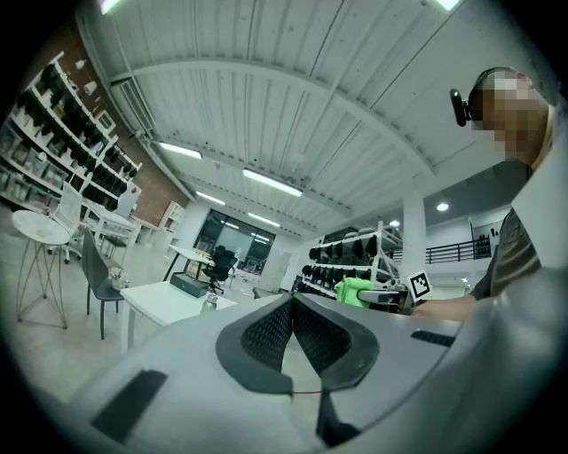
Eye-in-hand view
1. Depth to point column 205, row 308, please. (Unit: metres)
0.56
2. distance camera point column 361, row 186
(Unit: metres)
2.31
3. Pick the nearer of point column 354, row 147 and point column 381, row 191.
point column 354, row 147
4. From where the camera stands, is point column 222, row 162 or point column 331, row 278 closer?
point column 331, row 278
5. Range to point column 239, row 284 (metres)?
4.53
